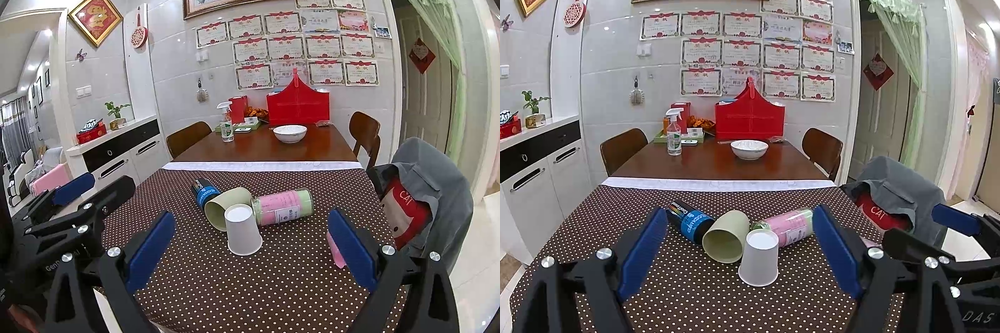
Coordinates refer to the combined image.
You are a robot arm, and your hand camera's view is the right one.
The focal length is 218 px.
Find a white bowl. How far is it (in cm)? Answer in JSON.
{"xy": [749, 148], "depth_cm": 100.0}
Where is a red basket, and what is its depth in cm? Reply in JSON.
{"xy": [750, 121], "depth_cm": 128.2}
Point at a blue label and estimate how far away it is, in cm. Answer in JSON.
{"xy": [689, 220], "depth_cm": 41.9}
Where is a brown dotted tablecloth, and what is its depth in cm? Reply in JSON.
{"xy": [701, 311], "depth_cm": 27.1}
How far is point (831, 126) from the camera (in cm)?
154.3
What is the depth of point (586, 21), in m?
1.163
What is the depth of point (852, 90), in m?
1.473
